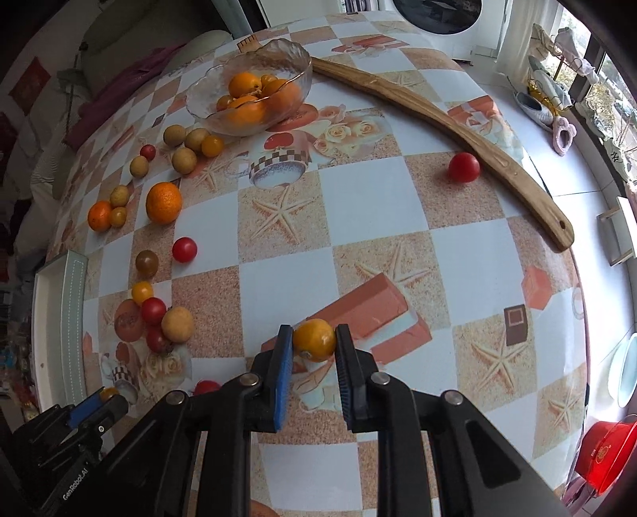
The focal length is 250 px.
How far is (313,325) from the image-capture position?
10.9 cm

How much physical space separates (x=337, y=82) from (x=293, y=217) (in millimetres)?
165

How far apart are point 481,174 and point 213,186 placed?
22.0cm

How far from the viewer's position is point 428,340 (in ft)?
0.425

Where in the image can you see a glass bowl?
(279, 56)

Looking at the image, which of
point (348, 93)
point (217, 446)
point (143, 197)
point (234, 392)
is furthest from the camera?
point (143, 197)

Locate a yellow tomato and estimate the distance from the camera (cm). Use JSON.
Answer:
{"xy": [315, 339], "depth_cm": 10.5}

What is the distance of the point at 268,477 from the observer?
125 millimetres

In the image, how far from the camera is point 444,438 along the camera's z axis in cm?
4.9

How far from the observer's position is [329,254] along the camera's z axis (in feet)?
0.508

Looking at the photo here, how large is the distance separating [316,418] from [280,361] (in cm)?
7.7

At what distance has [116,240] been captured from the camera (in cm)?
20.9

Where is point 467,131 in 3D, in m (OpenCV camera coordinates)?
(0.126, -0.114, 0.144)

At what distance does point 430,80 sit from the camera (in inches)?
6.79

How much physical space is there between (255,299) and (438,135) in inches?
7.57

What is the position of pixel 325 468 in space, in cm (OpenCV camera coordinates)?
(0.8, 12.7, 12.1)

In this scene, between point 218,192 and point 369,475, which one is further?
point 218,192

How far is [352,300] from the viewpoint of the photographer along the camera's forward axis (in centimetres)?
14.5

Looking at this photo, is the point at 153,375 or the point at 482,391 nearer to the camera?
the point at 482,391
